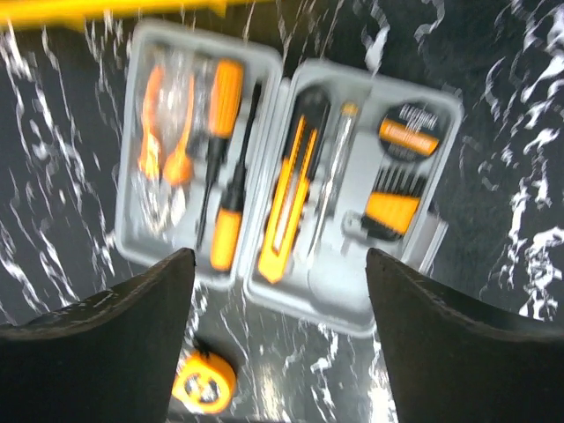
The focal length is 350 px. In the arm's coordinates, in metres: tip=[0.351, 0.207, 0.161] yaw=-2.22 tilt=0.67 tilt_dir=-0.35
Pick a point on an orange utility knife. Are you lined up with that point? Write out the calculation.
Orange utility knife: pixel (304, 141)
Going straight down, the gripper lands at: (322, 200)
Gap right in the image ≈ -0.014 m
Gap up in the image ≈ 0.046 m
Image right, in the arm's axes = (cos(yaw), sin(yaw)) = (cos(-2.22), sin(-2.22)) = (-0.605, -0.797)
Image up, in the arm's axes = (-sin(yaw), cos(yaw)) = (0.797, -0.605)
Move = gap right × image right + gap up × image up = -0.014 × (-0.605, -0.797) + 0.046 × (0.797, -0.605) = (0.045, -0.017) m
Target = tip + move = (0.351, 0.207) + (0.045, -0.017) = (0.396, 0.190) m
Length of the move = √(0.045² + (-0.017)²) = 0.048 m
Lined up (within 0.02 m)? 0.048 ≥ 0.02, so no
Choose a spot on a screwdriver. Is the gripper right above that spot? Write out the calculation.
Screwdriver: pixel (227, 83)
Going straight down, the gripper lands at: (322, 200)
Gap right in the image ≈ -0.071 m
Gap up in the image ≈ 0.090 m
Image right, in the arm's axes = (cos(yaw), sin(yaw)) = (cos(-2.22), sin(-2.22)) = (-0.605, -0.797)
Image up, in the arm's axes = (-sin(yaw), cos(yaw)) = (0.797, -0.605)
Move = gap right × image right + gap up × image up = -0.071 × (-0.605, -0.797) + 0.090 × (0.797, -0.605) = (0.115, 0.002) m
Target = tip + move = (0.351, 0.207) + (0.115, 0.002) = (0.466, 0.209) m
Length of the move = √(0.115² + 0.002²) = 0.115 m
Lined up (within 0.02 m)? 0.115 ≥ 0.02, so no
